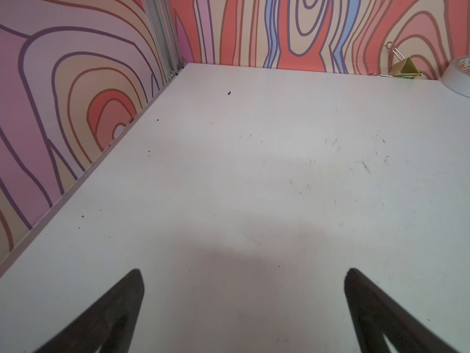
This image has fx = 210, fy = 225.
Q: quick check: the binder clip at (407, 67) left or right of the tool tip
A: Pretty sure it's right.
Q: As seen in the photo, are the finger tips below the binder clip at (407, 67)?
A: Yes.
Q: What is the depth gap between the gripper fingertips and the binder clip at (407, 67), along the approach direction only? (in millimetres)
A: 314 millimeters.
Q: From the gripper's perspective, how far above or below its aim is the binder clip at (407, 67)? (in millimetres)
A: 68 millimeters up relative to the gripper axis.
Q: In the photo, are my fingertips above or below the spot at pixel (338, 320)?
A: The fingertips appear above the spot at pixel (338, 320) in the photo.
